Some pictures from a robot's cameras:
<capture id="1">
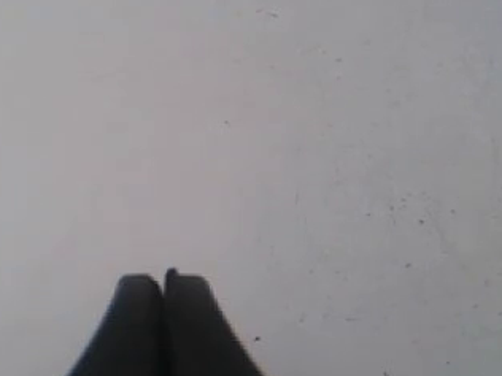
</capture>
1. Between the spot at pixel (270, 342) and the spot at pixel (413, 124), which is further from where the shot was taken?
spot at pixel (413, 124)
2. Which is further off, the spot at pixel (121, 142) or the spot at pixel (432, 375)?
spot at pixel (121, 142)
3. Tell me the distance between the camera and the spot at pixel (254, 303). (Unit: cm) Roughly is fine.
25
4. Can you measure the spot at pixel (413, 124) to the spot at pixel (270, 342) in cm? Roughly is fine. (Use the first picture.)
11
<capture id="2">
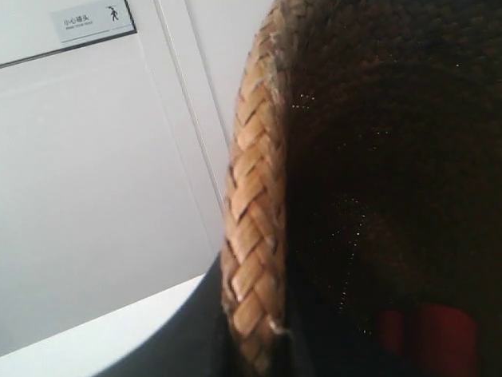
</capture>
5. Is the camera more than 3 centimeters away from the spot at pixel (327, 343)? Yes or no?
Yes
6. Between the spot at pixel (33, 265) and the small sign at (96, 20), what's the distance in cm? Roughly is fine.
58
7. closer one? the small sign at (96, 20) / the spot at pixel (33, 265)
small sign at (96, 20)
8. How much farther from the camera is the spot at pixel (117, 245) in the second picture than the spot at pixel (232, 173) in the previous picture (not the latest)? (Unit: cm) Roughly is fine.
71
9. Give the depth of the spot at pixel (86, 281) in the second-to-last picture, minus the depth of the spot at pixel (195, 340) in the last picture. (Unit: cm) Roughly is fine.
18
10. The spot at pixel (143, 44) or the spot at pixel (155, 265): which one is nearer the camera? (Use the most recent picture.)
spot at pixel (143, 44)
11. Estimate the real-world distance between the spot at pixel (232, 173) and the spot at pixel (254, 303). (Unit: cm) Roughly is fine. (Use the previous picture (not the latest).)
5
